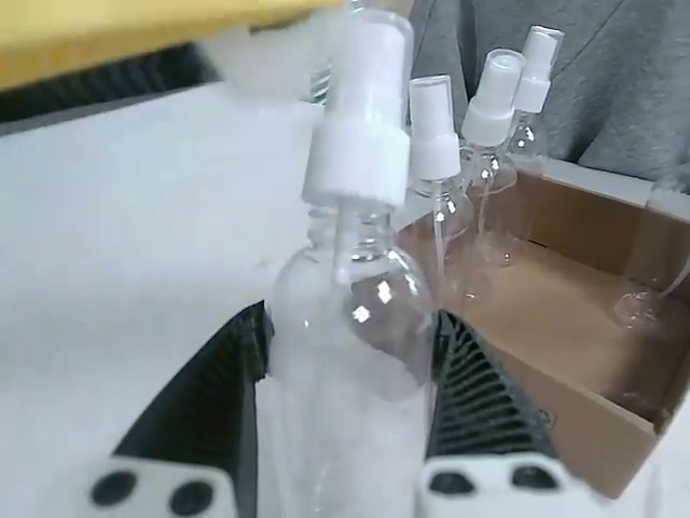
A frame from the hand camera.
Prompt: Could you estimate how far the point at (x=55, y=444) is from the camera?
[A] 9.8 inches [B] 5.6 inches
Response: [A] 9.8 inches

Prompt: The point at (x=142, y=271) vs the point at (x=559, y=142): is the first one farther from the camera?
[A] No [B] Yes
Response: [A] No

Prompt: i need the depth for the point at (x=53, y=243)
[A] 15.8 inches [B] 9.7 inches
Response: [A] 15.8 inches

Prompt: Quick one: the point at (x=244, y=321) or the point at (x=277, y=263), which is farther out from the camera?
[A] the point at (x=244, y=321) [B] the point at (x=277, y=263)
Response: [B] the point at (x=277, y=263)

Prompt: depth of the point at (x=667, y=121)
[A] 3.8 inches [B] 14.5 inches [C] 7.5 inches
Response: [B] 14.5 inches

